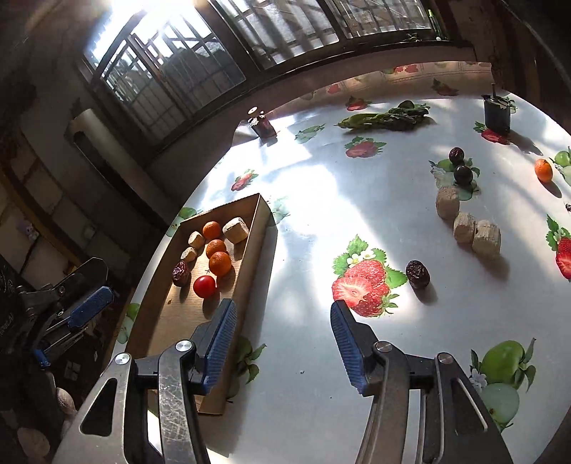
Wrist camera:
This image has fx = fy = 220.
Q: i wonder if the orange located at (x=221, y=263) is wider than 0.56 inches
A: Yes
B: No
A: A
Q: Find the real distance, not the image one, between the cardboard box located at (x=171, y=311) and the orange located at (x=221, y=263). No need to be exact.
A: 5 inches
